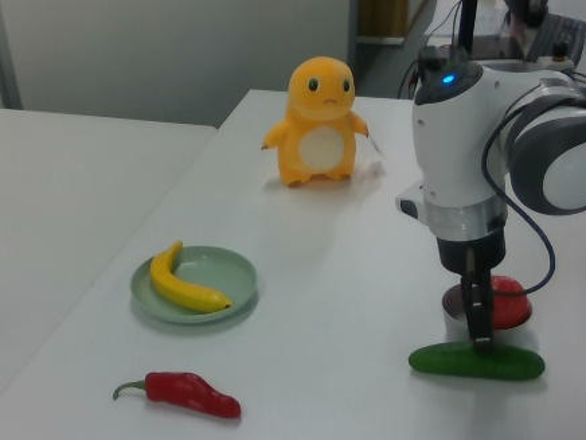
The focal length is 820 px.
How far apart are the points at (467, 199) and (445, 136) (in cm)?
8.1
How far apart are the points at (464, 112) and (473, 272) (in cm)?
20.6
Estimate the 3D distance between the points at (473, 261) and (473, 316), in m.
0.065
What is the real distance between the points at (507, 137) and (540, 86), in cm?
6.2
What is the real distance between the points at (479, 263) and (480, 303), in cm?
4.7
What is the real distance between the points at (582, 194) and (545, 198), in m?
0.033
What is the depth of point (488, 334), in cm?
97.5
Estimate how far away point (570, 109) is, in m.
0.788
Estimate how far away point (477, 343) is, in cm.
101.2
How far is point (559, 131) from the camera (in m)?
0.762
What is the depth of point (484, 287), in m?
0.963
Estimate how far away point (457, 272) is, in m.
0.963
